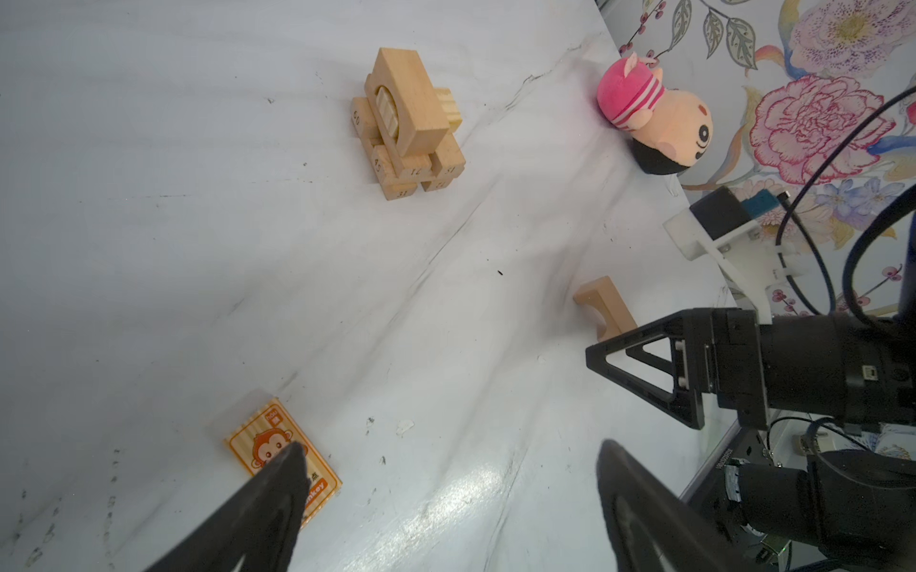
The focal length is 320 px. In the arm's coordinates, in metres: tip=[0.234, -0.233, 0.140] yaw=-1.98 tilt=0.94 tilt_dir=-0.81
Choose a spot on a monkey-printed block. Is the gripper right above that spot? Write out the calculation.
Monkey-printed block: pixel (268, 432)
Going straight down, the gripper lands at: (351, 437)
Offset right in the image ≈ -0.047 m
Offset up in the image ≈ 0.005 m
Image right, in the arm's axes = (cos(yaw), sin(yaw)) = (cos(-1.98), sin(-1.98)) = (-0.398, -0.917)
Image up, in the arm's axes = (-sin(yaw), cos(yaw)) = (0.917, -0.398)
Move = offset right * image right + offset up * image up = -0.047 * (-0.398, -0.917) + 0.005 * (0.917, -0.398) = (0.023, 0.041) m
Goal = tip + move = (0.234, -0.233) + (0.023, 0.041) = (0.257, -0.192) m
Length of the move = sqrt(0.023^2 + 0.041^2) = 0.047 m
Lined up (within 0.02 m)? 0.047 >= 0.02, so no
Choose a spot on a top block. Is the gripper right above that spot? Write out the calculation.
Top block: pixel (399, 72)
Going straight down, the gripper lands at: (351, 437)
Offset right in the image ≈ -0.009 m (measured in the arm's xy plane; from this camera angle, the point appears right of the landing spot)
Offset up in the image ≈ 0.209 m
Image right, in the arm's axes = (cos(yaw), sin(yaw)) = (cos(-1.98), sin(-1.98)) = (-0.398, -0.917)
Image up, in the arm's axes = (-sin(yaw), cos(yaw)) = (0.917, -0.398)
Move = offset right * image right + offset up * image up = -0.009 * (-0.398, -0.917) + 0.209 * (0.917, -0.398) = (0.195, -0.075) m
Goal = tip + move = (0.234, -0.233) + (0.195, -0.075) = (0.429, -0.308) m
Length of the move = sqrt(0.195^2 + (-0.075)^2) = 0.209 m
Lined up (within 0.02 m)? 0.209 >= 0.02, so no
